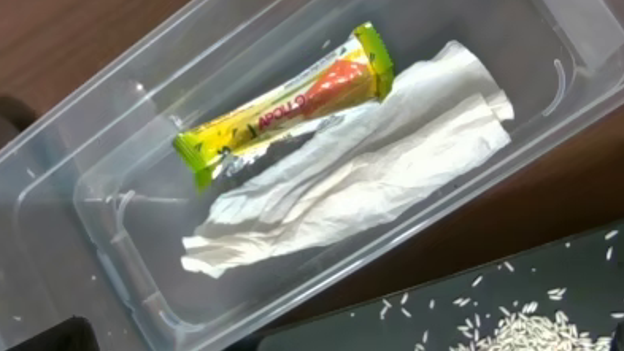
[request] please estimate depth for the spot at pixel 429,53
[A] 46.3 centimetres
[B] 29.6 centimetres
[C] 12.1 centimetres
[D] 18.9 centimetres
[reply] B
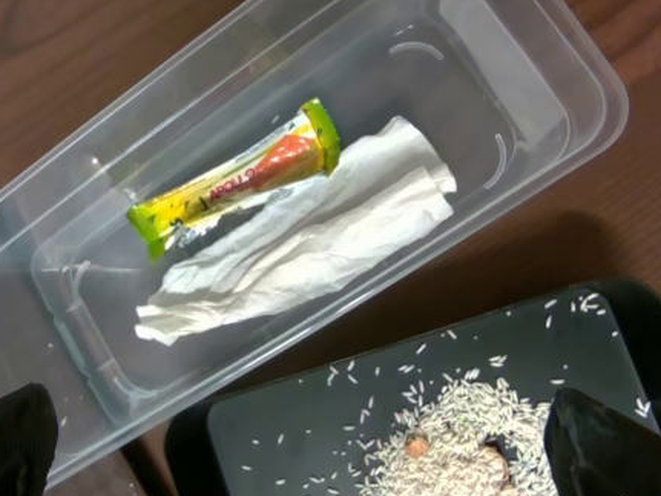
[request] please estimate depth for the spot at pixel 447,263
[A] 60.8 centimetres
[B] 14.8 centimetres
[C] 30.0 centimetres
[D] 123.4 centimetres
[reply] C
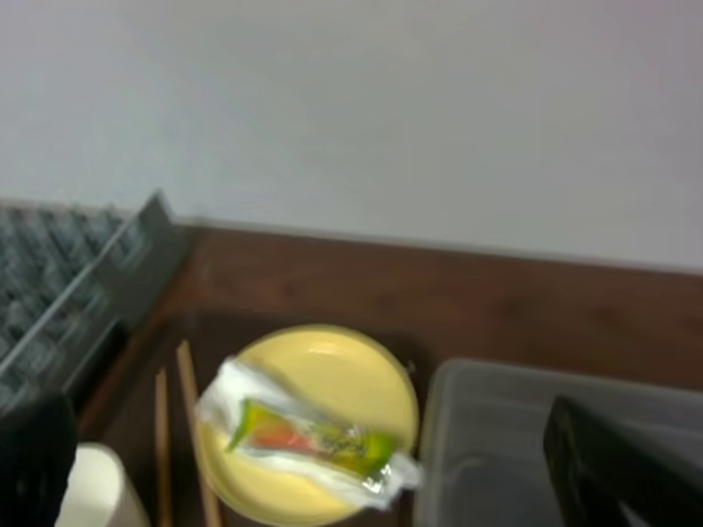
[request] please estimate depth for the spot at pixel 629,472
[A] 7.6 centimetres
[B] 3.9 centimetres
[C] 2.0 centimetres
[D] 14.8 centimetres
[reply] A
